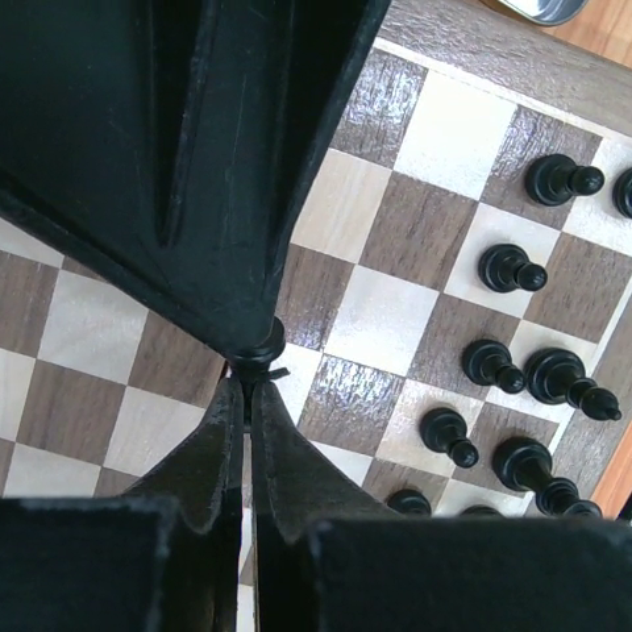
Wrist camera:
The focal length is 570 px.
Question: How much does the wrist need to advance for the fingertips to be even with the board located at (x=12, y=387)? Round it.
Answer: The remaining forward travel before the fingers are even with the board located at (x=12, y=387) is 2 centimetres.

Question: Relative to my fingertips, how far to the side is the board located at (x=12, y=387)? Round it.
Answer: With respect to the gripper tips, the lateral displacement of the board located at (x=12, y=387) is 8 centimetres left.

